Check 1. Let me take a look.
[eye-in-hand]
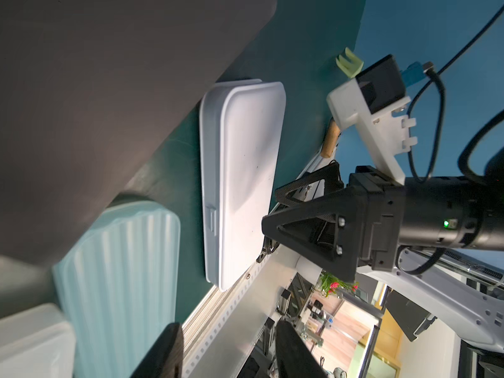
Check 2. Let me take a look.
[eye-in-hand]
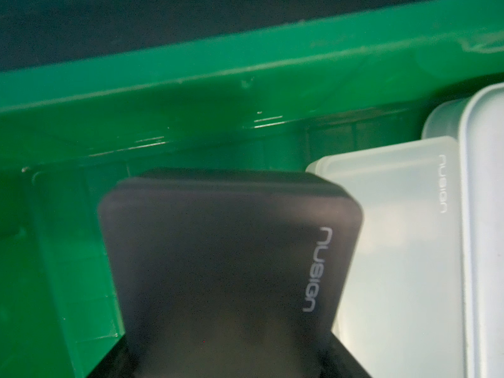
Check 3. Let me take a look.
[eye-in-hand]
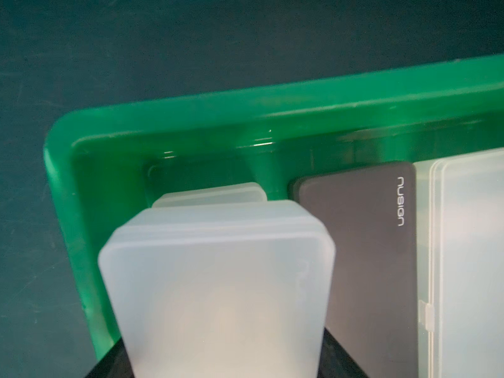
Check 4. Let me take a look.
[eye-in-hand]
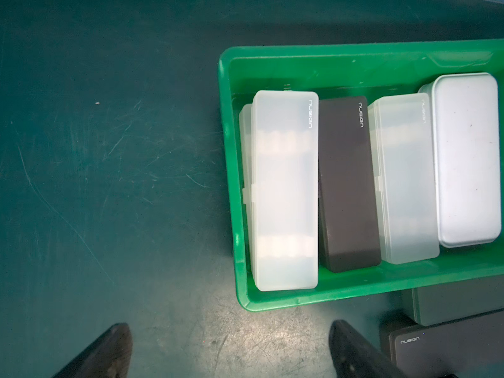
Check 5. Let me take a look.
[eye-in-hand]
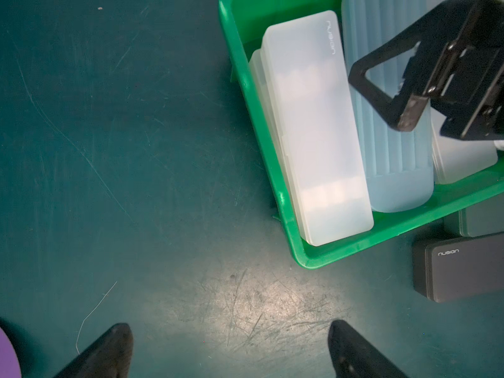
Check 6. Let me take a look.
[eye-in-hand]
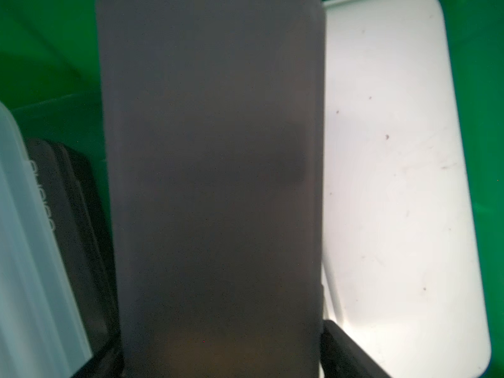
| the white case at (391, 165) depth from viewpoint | 11.6cm |
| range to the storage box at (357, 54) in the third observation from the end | 23.4cm |
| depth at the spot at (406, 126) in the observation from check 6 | 11.5cm |
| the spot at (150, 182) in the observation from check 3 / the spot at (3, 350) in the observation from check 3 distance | 18.0cm |
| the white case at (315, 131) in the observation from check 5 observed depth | 20.9cm |
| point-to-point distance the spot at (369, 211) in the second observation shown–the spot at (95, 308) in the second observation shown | 17.2cm |
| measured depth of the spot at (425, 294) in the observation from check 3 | 14.6cm |
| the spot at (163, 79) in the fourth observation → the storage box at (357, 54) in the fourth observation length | 21.7cm |
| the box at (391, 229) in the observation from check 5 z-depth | 22.2cm |
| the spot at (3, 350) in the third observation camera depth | 14.6cm |
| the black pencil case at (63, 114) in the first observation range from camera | 7.0cm |
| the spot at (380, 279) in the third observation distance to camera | 13.5cm |
